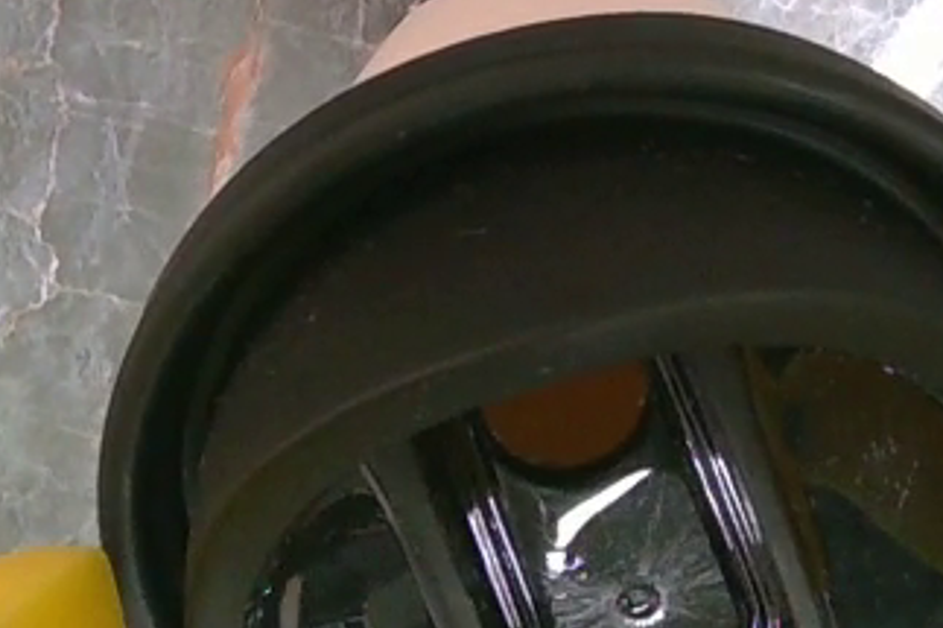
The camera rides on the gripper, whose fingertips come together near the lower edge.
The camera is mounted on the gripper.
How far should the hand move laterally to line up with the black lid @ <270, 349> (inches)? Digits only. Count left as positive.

0.9

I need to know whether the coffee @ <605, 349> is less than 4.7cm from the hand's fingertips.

yes

